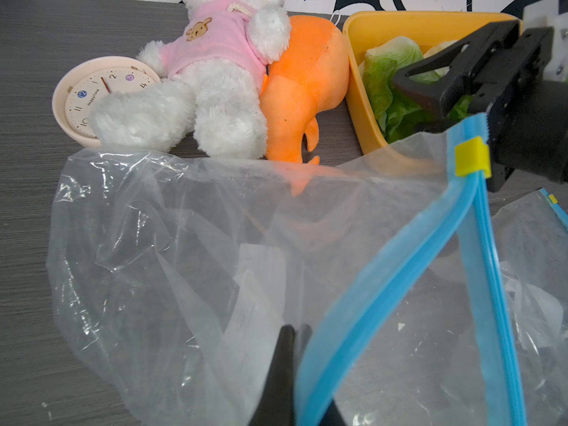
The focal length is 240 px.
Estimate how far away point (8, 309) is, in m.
0.24
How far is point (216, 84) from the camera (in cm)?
23.9
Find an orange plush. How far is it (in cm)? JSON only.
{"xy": [307, 82], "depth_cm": 28.8}
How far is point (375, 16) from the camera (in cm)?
36.0
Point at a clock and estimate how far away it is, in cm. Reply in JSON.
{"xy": [108, 74], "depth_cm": 30.6}
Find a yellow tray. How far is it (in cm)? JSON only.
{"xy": [371, 28], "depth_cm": 37.3}
